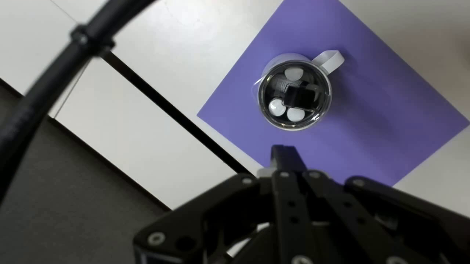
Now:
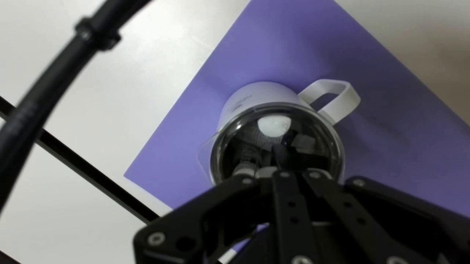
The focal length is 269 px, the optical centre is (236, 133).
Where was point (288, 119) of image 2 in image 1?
[301, 70]
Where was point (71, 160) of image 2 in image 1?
[163, 103]
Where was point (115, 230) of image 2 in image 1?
[187, 151]
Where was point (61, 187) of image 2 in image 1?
[156, 121]
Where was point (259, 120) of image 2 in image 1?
[285, 70]
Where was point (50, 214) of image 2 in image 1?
[147, 139]
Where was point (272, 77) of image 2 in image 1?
[296, 49]
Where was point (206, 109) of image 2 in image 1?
[252, 70]
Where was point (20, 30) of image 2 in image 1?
[141, 18]
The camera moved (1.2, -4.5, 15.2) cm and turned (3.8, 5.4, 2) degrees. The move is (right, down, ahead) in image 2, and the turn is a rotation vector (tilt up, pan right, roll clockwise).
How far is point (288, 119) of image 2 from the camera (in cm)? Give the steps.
Same point in image 1: (301, 70)
Lens distortion: small
Without the rotation = (301, 70) rotated by (-3.8, -5.4, -2) degrees = (272, 88)
Shift in y = 88 − 119 = -31 px
Pixels from centre = 88 − 133 = -45 px
Depth = (focal length × move down − pixels from centre × move ahead) / shift = (269 × (-4.5) − (-45) × 15.2) / (-31) = (-1210.5 − (-684)) / (-31) = -526.5 / (-31) = 17.0 cm
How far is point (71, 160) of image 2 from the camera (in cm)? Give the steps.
Same point in image 1: (163, 103)
Lens distortion: small
Without the rotation = (163, 103) rotated by (-3.8, -5.4, -2) degrees = (135, 123)
Shift in x = 135 − 71 = 64 px
Pixels from centre = 135 − 236 = -101 px
Depth = (focal length × move right − pixels from centre × move ahead) / shift = (269 × 1.2 − (-101) × 15.2) / 64 = (322.8 − (-1535.2)) / 64 = 1858 / 64 = 29.0 cm
